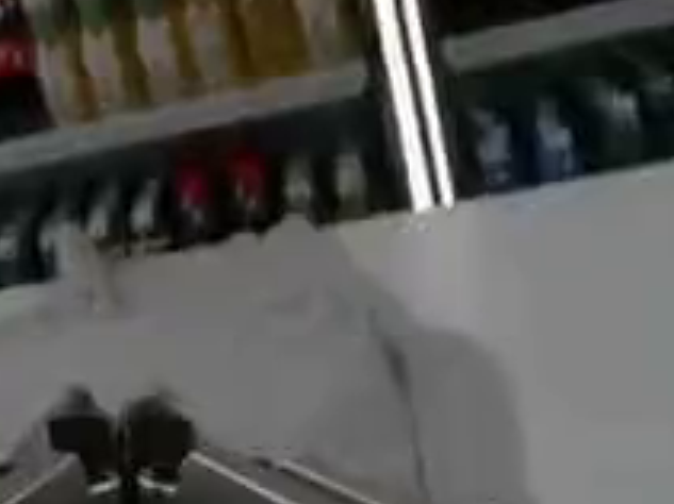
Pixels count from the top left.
What depth would a depth sensor at the camera report for point (x=279, y=74)?
1.42 metres.
What's the range from the camera to point (x=359, y=74)?
1.41 metres.
How much distance separates the camera from point (x=451, y=23)?
1.39 metres.
What's the difference between how far point (x=493, y=103) is and how far point (x=154, y=381) is from the camera?
1.07 metres.
Report the point-to-point distance between point (x=359, y=74) and point (x=493, y=103).
0.28 metres.
